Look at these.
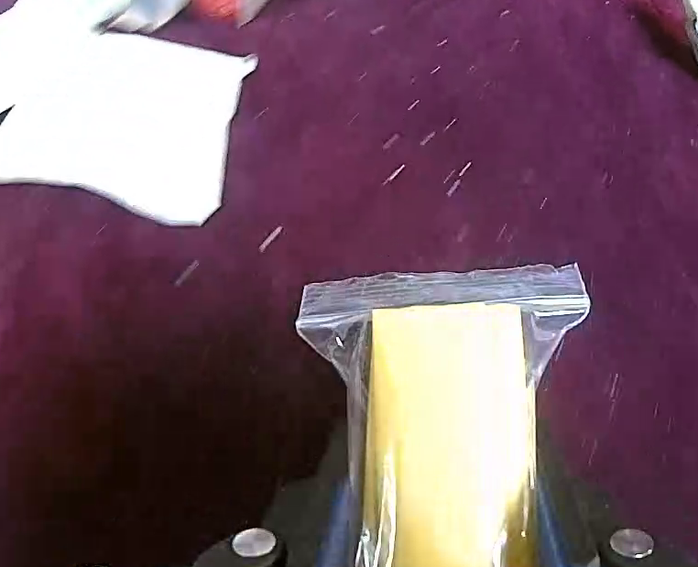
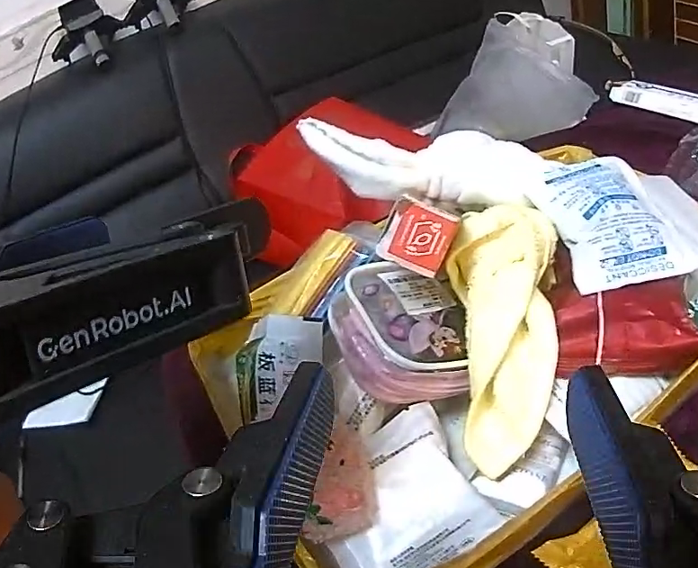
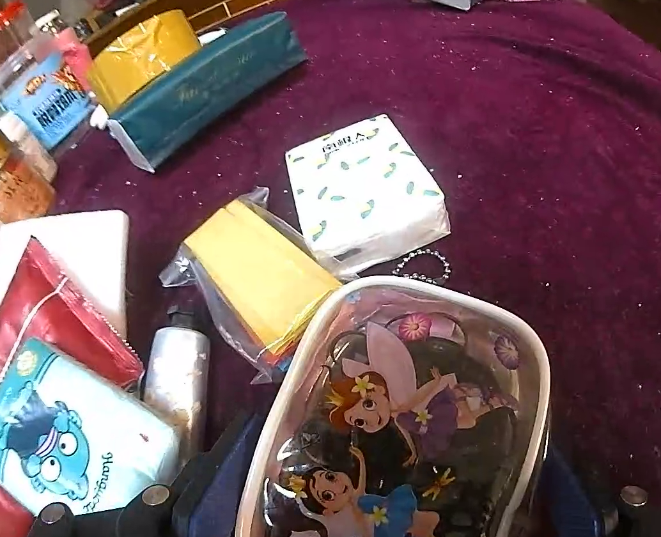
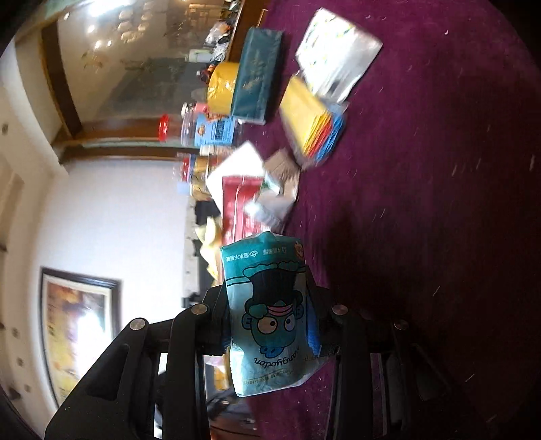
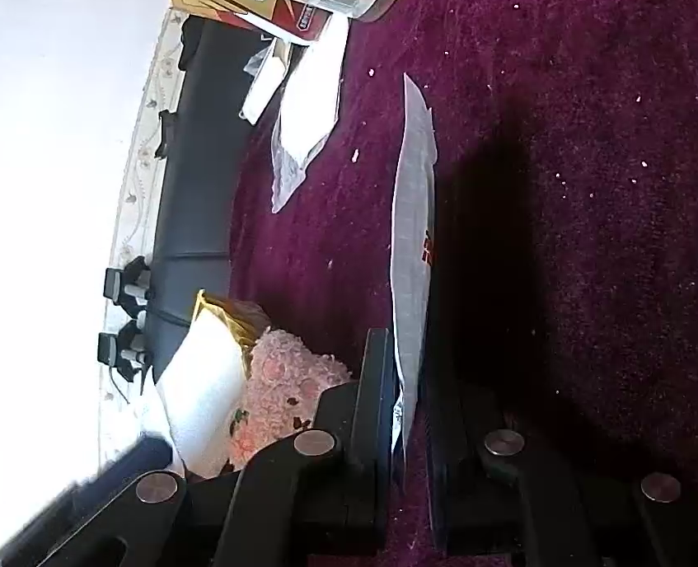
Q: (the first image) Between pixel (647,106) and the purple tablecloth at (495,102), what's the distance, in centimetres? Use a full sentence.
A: The real-world distance between pixel (647,106) and the purple tablecloth at (495,102) is approximately 8.8 cm.
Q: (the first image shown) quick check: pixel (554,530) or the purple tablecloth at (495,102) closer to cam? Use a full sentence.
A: Of pixel (554,530) and the purple tablecloth at (495,102), the shallower in depth is pixel (554,530).
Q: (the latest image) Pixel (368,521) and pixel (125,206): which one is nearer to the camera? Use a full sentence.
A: Looking at pixel (368,521) and pixel (125,206), the camera sits closer to pixel (368,521).
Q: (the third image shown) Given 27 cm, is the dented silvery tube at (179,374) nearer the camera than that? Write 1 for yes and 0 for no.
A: 1
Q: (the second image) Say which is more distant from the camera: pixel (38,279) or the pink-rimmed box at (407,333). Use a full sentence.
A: Of the two, pixel (38,279) and the pink-rimmed box at (407,333), the farther is the pink-rimmed box at (407,333).
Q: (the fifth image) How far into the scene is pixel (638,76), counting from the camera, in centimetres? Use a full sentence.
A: Pixel (638,76) sits 8.2 cm from the camera.
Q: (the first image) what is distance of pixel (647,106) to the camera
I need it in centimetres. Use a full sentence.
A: The picture puts pixel (647,106) at a depth of 23.6 cm.
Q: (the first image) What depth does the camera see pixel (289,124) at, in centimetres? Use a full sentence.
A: The estimated depth of pixel (289,124) from the camera is 18.7 cm.
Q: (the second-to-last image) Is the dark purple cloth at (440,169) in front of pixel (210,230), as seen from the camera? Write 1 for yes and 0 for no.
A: 1
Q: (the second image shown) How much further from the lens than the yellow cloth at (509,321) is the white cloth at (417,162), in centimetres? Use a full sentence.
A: The distance from the camera to the white cloth at (417,162) minus the distance to the yellow cloth at (509,321) comes out to 7.5 cm.
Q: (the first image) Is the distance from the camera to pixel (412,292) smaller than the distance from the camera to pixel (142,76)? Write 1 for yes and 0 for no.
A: 1
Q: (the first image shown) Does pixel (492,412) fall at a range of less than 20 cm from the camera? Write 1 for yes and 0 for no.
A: 1
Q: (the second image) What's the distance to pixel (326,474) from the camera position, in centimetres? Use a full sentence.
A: From where the picture was taken, pixel (326,474) is about 19.7 cm away.
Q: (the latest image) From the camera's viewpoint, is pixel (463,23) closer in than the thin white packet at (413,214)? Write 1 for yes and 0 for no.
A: 0
